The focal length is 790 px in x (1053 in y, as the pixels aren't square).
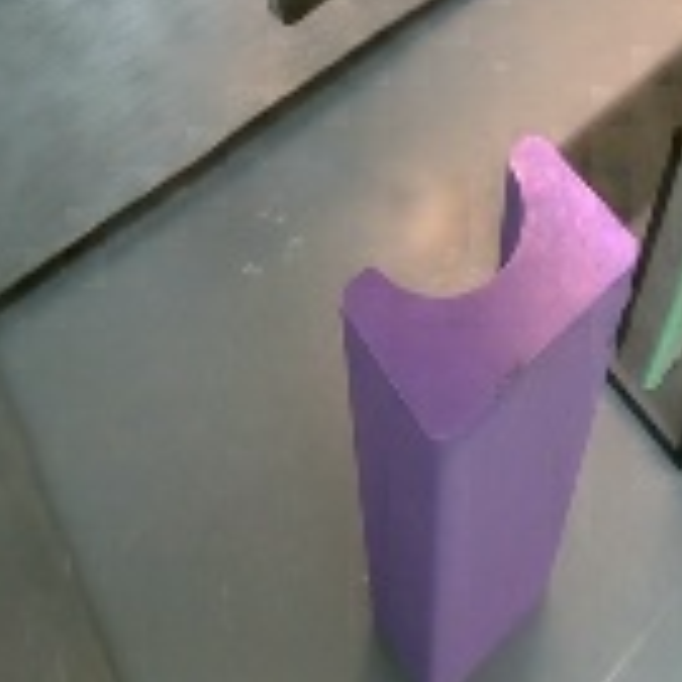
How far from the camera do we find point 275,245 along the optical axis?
36.9 centimetres

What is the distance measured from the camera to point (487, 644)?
10.82 inches

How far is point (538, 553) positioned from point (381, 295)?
115mm

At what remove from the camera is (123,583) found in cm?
30.7

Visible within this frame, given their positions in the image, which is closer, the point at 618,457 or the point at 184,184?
the point at 618,457

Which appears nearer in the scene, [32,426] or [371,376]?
[371,376]

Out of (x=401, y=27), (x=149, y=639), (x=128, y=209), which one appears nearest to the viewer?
(x=149, y=639)

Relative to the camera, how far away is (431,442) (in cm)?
15.5

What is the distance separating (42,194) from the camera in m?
0.361

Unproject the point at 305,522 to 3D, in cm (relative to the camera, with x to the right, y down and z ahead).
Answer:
(-1.3, 5.2, 31.1)

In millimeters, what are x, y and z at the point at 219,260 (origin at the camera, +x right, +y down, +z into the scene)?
(-55, -28, 368)

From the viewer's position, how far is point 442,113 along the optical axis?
396mm

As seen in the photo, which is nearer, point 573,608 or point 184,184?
point 573,608

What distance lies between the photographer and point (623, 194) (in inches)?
13.62

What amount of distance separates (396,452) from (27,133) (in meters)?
0.249

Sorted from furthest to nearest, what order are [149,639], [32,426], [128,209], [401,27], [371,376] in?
[401,27] → [128,209] → [32,426] → [149,639] → [371,376]

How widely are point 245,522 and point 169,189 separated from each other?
137mm

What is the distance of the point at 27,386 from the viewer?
1.139ft

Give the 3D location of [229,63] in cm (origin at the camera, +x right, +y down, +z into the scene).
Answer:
(-5.3, -10.1, 38.5)

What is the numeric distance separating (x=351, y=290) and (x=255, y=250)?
0.205 meters

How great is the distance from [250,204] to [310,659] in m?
0.165

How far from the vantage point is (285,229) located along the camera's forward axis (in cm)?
37.2
